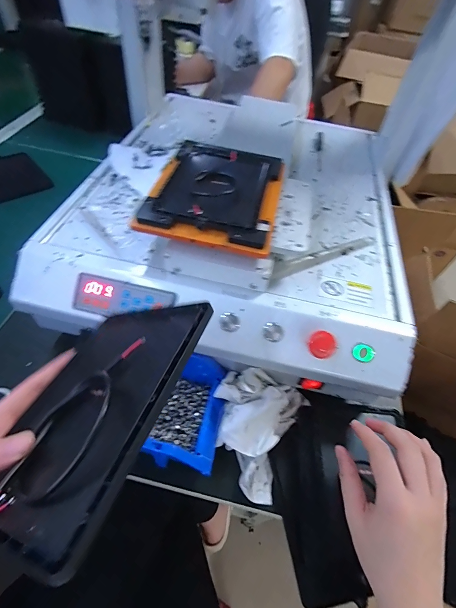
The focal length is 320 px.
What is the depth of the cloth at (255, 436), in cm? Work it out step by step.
Opposite edges: (259, 368), (259, 505)
Physical size: about 16.4 cm
Apparent size = 505 - 368 = 137 px
Depth = focal length * physical size / apparent size = 320 * 16.4 / 137 = 38.3 cm
